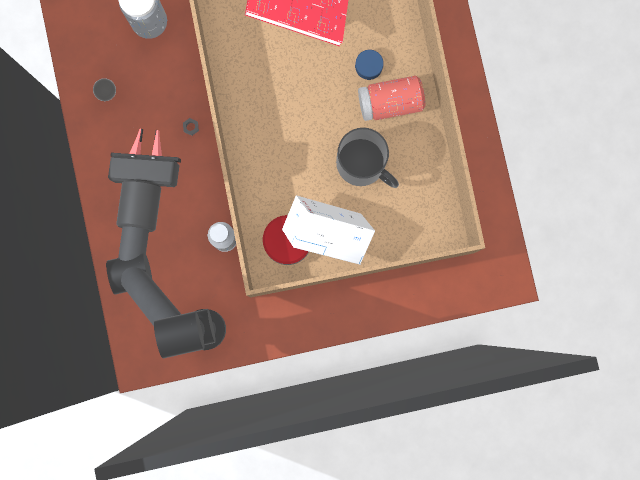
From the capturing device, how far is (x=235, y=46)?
1873mm

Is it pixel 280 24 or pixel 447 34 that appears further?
pixel 447 34

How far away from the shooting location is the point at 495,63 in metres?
2.775

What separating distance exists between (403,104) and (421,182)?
144mm

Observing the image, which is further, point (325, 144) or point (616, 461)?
point (616, 461)

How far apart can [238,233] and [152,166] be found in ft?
0.627

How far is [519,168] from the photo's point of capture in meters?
2.752

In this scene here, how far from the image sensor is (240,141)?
1.859m

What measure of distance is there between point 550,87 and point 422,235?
1.091m

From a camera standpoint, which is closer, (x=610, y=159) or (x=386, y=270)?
(x=386, y=270)

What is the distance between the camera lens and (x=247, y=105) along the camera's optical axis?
186.5 cm

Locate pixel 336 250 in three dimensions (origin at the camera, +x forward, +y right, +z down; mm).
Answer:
(1754, 28, 18)

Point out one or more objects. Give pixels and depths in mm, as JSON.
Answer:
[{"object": "ball", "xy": [104, 89], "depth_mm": 1829}, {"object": "cylinder", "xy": [369, 64], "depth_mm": 1848}]

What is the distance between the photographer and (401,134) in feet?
6.108

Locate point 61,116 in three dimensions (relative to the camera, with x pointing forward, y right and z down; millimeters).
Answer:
(2704, -664, -317)

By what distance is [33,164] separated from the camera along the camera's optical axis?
7.477ft

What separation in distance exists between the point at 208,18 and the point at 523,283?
0.730m

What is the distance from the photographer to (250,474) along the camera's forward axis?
8.804ft
